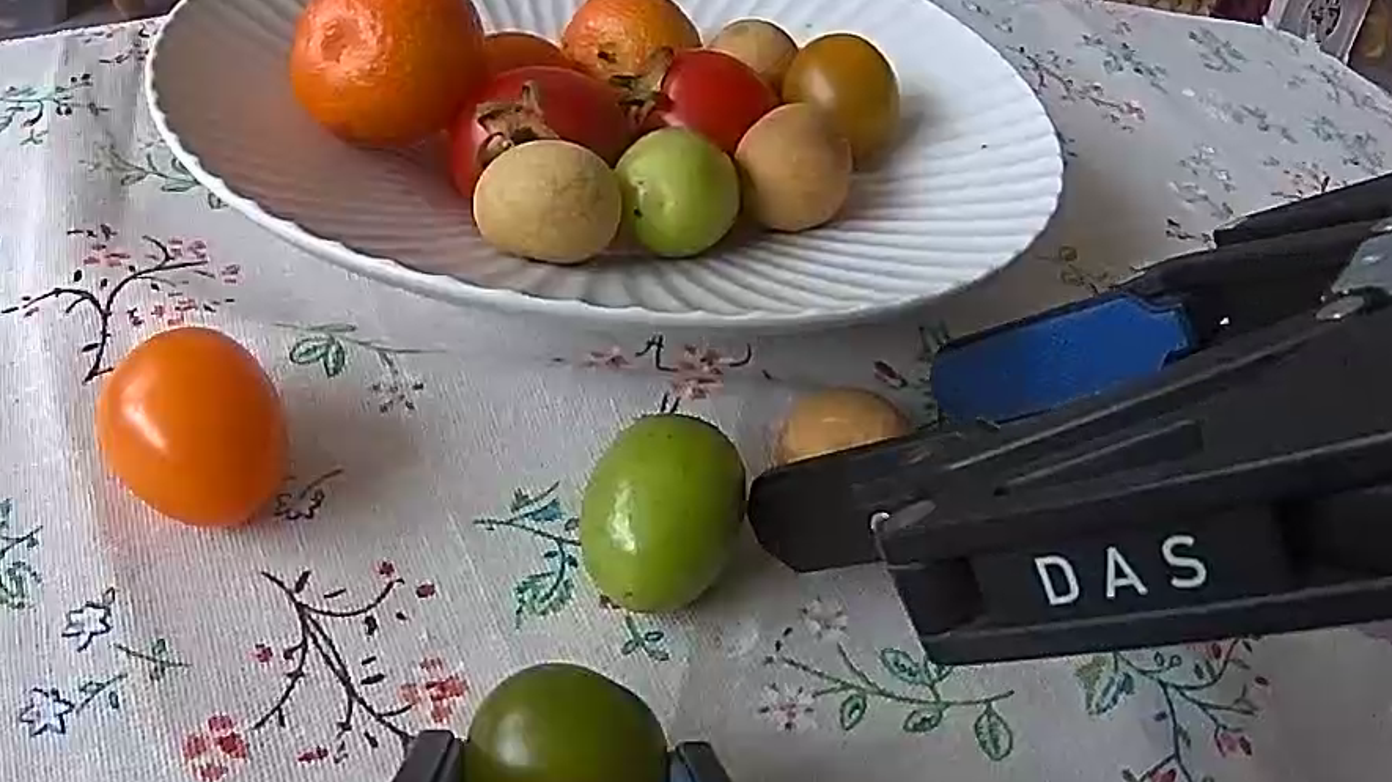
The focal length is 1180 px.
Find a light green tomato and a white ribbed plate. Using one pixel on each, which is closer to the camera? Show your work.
Light green tomato: pixel (662, 507), depth ~ 18.1 cm
White ribbed plate: pixel (960, 195), depth ~ 23.8 cm
Depths: 18.1 < 23.8
Closer: light green tomato
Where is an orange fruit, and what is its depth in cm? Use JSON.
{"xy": [392, 38], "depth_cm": 22.4}
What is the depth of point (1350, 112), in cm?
41.3
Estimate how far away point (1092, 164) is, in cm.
33.5
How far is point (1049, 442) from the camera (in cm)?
12.3
